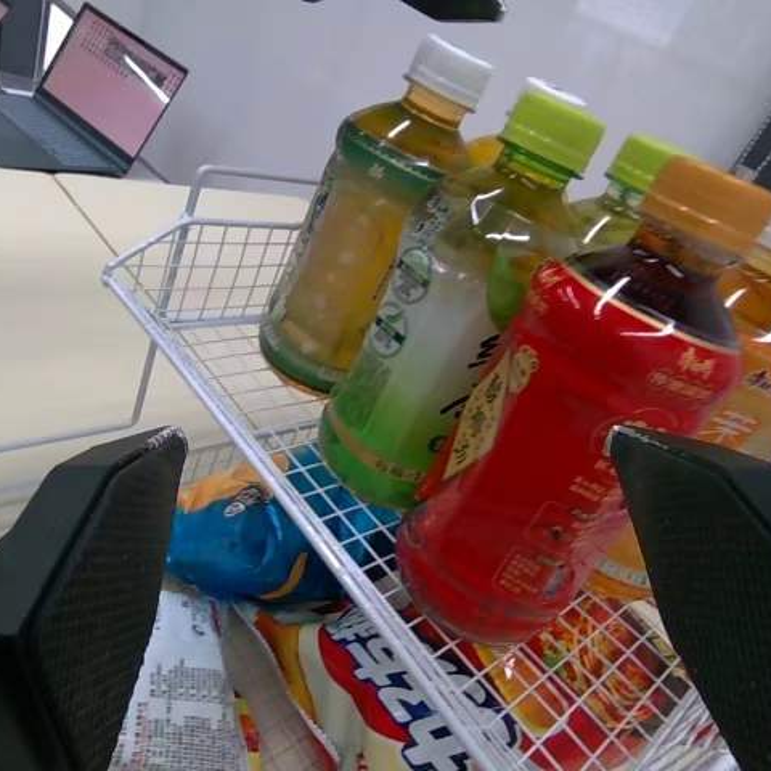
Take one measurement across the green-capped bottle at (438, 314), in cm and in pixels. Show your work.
Real size ≈ 16.9 cm
Edge pixels: (338, 474), (575, 99)
Apparent size = √((575 − 338)² + (474 − 99)²) = 444 px
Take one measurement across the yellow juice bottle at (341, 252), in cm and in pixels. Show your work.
Real size ≈ 16.2 cm
Edge pixels: (273, 366), (461, 52)
Apparent size = √((461 − 273)² + (366 − 52)²) = 366 px
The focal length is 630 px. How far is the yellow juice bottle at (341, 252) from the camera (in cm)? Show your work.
Distance from the camera = focal length × real size / apparent size = 630 × 16.2 / 366 = 27.9 cm
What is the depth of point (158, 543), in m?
0.087
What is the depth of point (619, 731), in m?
0.273
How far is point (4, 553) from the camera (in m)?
0.064
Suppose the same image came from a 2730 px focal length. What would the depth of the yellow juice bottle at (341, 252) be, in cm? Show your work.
Distance from the camera = focal length × real size / apparent size = 2730 × 16.2 / 366 = 120.8 cm
